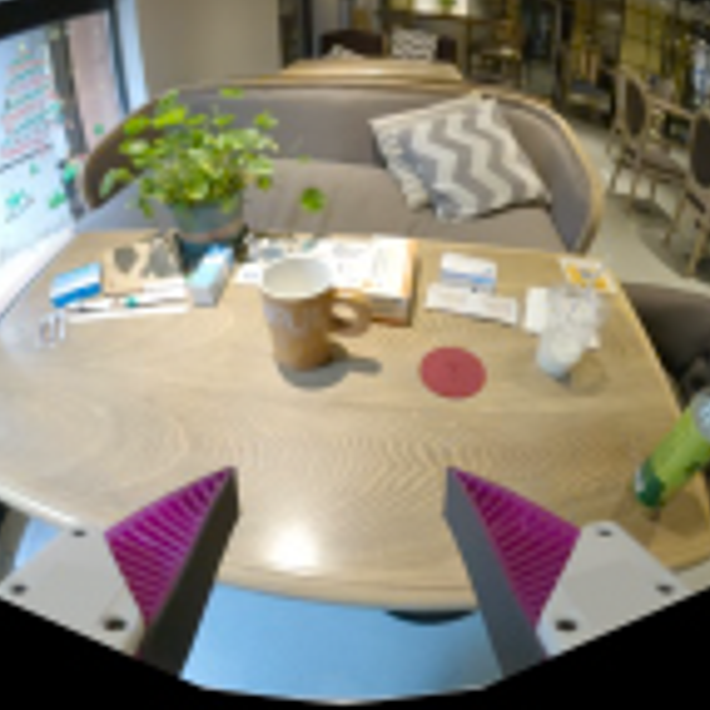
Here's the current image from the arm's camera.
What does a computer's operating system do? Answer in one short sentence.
It manages the computer's hardware and lets other programs run.
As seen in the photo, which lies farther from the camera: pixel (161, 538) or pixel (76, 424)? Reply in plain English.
Pixel (76, 424) is further away.
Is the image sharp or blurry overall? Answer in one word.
Blurry
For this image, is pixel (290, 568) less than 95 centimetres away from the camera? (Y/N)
Y
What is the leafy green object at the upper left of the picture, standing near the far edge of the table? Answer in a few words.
A potted plant
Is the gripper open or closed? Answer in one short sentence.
The gripper is open.
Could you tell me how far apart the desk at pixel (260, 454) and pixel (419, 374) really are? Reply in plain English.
It's about 22.7 centimetres.
